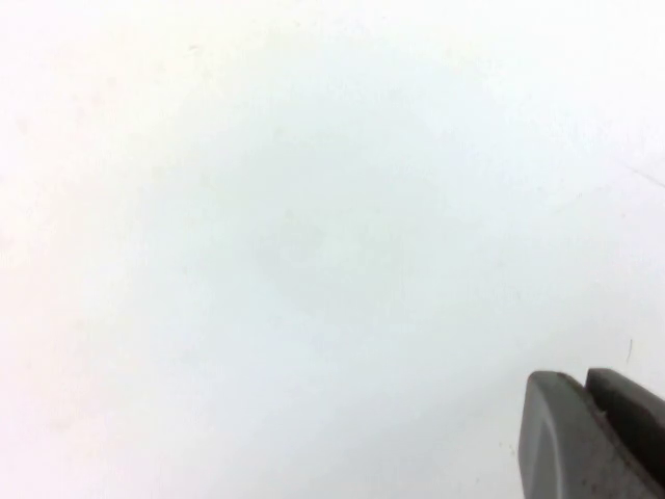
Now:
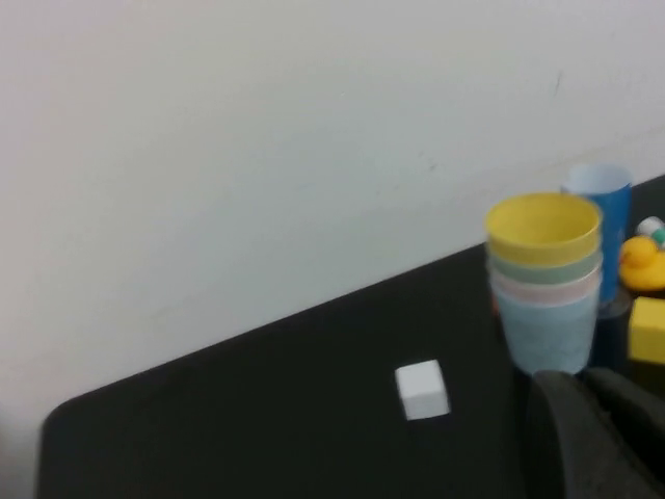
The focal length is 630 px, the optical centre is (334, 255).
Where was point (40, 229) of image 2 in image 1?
out of view
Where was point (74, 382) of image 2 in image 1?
out of view
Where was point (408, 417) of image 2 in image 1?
out of view
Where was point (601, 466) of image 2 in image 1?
on the gripper
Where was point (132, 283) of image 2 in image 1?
out of view
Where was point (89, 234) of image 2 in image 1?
out of view
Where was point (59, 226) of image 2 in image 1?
out of view
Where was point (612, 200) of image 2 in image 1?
out of view
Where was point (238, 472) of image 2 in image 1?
out of view
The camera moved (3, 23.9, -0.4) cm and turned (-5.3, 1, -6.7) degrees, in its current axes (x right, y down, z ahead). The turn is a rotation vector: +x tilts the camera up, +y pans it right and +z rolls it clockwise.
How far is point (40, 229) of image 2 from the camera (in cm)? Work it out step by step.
In image 1: out of view, so can't triangulate
Depth by eye ≈ 55.5 cm
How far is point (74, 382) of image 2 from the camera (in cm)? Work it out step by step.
In image 1: out of view, so can't triangulate
Depth by eye ≈ 63.2 cm
